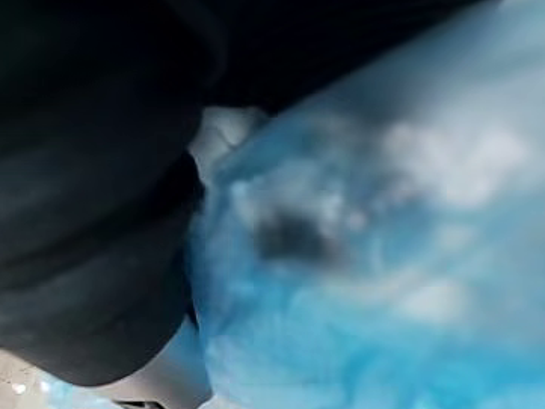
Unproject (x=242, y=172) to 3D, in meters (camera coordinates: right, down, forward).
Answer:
(-0.006, -0.006, 0.085)

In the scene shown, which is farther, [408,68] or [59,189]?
[408,68]

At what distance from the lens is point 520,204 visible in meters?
0.081

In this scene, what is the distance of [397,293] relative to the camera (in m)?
0.085

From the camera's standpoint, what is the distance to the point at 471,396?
83mm

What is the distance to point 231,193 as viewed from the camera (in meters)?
0.085

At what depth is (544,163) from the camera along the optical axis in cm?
7.9

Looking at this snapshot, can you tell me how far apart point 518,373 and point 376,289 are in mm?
28

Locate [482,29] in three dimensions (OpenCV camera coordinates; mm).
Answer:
(32, -26, 77)

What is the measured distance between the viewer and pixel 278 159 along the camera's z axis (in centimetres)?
8.6

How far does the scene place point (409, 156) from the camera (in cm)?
8.3

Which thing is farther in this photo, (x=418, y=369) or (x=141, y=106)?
(x=418, y=369)

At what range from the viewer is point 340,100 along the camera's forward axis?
85mm

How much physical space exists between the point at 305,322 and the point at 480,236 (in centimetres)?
3.5

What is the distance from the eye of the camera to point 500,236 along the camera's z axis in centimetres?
8.2

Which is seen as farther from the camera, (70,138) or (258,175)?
(258,175)

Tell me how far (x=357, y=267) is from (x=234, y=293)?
0.024m

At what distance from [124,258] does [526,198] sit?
6.6 cm

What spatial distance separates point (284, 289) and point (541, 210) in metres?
0.045

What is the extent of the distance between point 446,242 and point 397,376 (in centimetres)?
2.8

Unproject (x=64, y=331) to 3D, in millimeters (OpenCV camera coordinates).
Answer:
(-31, 19, 64)
